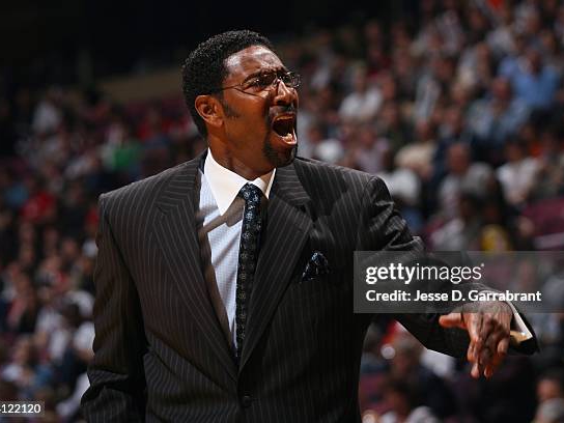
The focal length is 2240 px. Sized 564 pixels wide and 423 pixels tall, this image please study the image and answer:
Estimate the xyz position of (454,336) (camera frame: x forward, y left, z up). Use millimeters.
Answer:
(4271, -329, -238)

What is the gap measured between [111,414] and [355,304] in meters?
0.59

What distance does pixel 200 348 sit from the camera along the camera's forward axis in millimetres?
4450

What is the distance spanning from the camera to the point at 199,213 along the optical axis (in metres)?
4.73

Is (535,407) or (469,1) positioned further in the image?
(469,1)

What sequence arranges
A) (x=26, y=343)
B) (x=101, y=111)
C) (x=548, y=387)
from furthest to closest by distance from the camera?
(x=101, y=111) > (x=26, y=343) > (x=548, y=387)

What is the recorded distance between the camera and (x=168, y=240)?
463 cm

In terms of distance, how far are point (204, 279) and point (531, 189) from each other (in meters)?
10.5

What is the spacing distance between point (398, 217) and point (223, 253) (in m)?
0.37

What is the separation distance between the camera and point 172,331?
4537 millimetres

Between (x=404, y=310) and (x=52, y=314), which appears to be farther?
(x=52, y=314)

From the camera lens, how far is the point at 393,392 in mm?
10716

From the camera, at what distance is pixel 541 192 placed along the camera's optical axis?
1487cm

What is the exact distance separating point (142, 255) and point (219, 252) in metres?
0.17

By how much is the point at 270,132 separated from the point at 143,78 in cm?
2578

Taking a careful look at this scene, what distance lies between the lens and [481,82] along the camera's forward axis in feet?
58.0

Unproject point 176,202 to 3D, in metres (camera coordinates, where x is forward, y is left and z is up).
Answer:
(4.72, 0.22, 0.02)

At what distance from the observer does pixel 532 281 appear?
4345 mm

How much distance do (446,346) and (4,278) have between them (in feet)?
56.0

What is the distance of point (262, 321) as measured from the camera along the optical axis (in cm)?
439

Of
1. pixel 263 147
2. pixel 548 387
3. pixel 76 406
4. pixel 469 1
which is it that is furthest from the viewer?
pixel 469 1

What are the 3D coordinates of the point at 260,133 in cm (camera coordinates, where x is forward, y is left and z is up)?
(457, 4, 16)

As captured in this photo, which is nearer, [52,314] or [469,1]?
[52,314]
